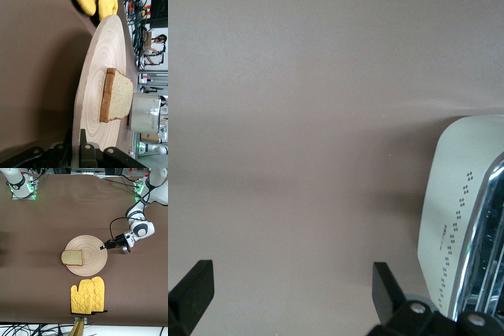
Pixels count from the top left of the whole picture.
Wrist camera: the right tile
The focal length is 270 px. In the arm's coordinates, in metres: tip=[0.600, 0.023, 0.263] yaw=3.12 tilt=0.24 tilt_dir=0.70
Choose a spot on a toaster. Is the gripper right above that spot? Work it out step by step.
Toaster: pixel (458, 210)
Going straight down, the gripper lands at: (335, 162)
Offset right in the picture ≈ 0.133 m
Offset up in the picture ≈ -0.007 m
Picture right, in the arm's axes = (cos(yaw), sin(yaw)) = (cos(3.12), sin(3.12)) = (-1.000, 0.022)
Picture up, in the arm's axes = (-sin(yaw), cos(yaw)) = (-0.022, -1.000)
Move = offset right * picture right + offset up * picture up = 0.133 * (-1.000, 0.022) + (-0.007) * (-0.022, -1.000) = (-0.133, 0.010) m
Goal = tip + move = (0.600, 0.023) + (-0.133, 0.010) = (0.467, 0.033) m
Distance to move = sqrt((-0.133)^2 + 0.010^2) = 0.133 m
Lined up (within 0.02 m)? 0.133 >= 0.02, so no
